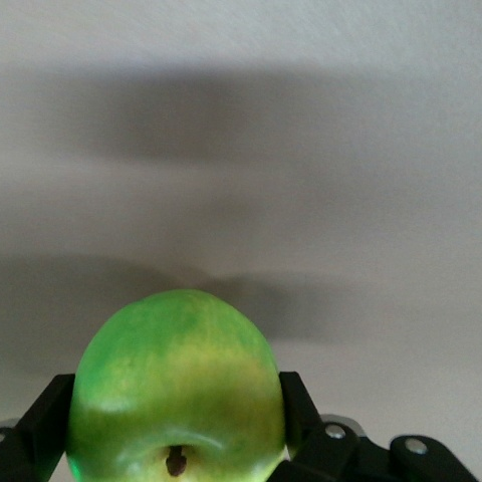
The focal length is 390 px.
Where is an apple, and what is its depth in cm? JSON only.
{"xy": [177, 401], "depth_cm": 11.8}
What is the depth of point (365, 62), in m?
0.14
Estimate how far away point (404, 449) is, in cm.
9.8
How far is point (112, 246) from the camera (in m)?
0.18
